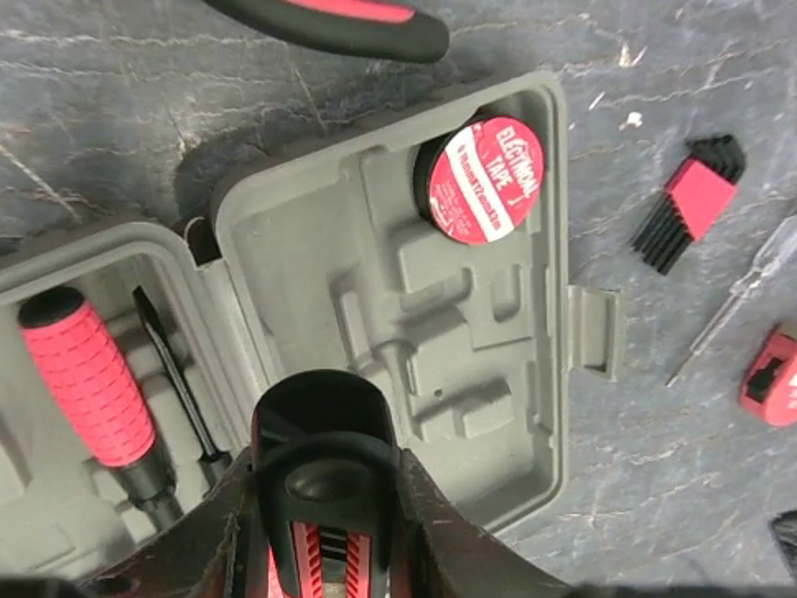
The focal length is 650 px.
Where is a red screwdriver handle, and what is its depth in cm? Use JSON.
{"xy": [86, 373], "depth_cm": 18.1}
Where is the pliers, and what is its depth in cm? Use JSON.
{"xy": [316, 18], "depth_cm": 16.9}
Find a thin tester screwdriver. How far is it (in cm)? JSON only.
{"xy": [784, 234], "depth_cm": 33.4}
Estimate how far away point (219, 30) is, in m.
0.176
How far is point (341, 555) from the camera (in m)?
0.139
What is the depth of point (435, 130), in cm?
19.5
